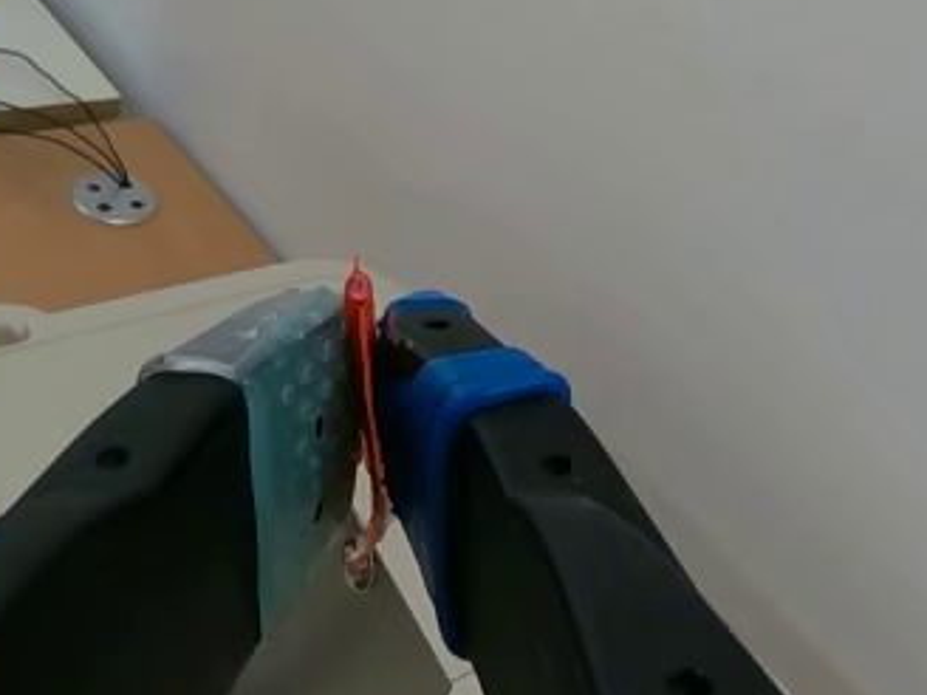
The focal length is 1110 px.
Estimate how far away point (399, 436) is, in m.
0.117
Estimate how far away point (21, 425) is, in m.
0.515
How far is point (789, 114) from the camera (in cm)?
60.6
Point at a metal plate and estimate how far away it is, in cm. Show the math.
Position in the image: (122, 204)
Endpoints: (71, 192), (157, 209)
Size in pixels = sqrt((157 - 71)**2 + (209 - 192)**2) = 88 px
Physical size ~ 7.6 cm
Depth = focal length * physical size / size in pixels = 1110 * 7.6 / 88 = 95.9 cm
